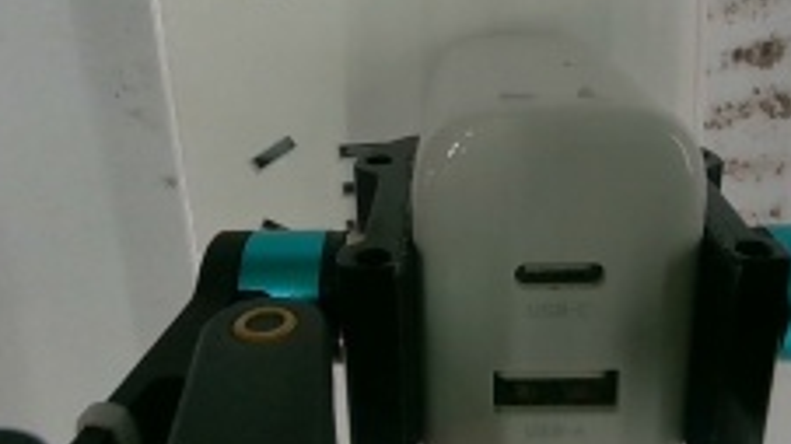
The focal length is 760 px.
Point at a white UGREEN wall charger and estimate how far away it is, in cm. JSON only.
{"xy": [561, 183], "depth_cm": 7.9}
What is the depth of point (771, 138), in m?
0.155
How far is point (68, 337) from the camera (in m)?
0.161
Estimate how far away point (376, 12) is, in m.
0.118
